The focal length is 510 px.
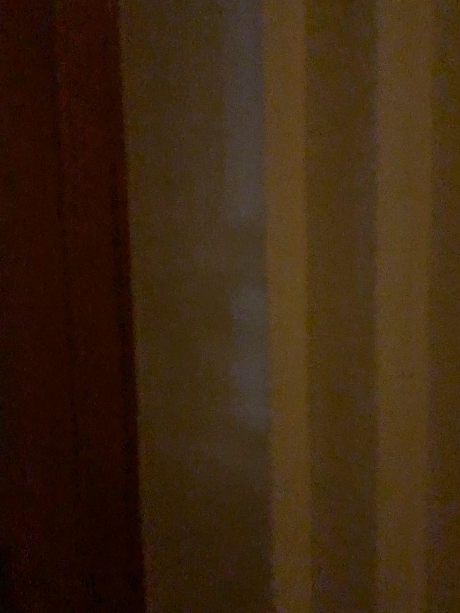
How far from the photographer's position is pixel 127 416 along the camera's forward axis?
44.4 inches

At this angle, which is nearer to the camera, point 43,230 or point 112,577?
point 43,230

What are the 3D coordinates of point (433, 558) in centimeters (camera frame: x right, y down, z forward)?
(53, 66, 131)

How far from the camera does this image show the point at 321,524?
3.45 ft

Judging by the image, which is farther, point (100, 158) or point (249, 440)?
point (100, 158)

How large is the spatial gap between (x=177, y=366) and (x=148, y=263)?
222 millimetres

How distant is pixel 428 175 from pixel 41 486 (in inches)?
40.8

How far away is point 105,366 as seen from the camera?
1.09 metres

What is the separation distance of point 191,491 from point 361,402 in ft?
1.29

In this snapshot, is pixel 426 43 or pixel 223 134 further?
pixel 426 43

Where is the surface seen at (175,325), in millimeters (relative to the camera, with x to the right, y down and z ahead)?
(-111, 53, 1049)

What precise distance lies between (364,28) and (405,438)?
902 millimetres

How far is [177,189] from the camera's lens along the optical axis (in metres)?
1.02

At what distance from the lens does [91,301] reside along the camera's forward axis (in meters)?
1.06

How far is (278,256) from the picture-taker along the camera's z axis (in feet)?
3.26

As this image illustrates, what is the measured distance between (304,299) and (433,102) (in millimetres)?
558

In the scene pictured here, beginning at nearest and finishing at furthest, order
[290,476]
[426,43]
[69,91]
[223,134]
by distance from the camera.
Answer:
[223,134]
[69,91]
[290,476]
[426,43]

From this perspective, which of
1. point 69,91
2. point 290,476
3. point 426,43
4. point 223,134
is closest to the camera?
point 223,134

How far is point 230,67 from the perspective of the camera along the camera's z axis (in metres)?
0.90

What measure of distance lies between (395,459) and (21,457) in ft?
2.62

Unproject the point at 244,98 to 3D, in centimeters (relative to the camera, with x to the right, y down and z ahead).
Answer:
(3, -36, 90)

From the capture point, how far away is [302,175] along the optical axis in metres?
1.01

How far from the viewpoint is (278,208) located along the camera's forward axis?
0.97 meters
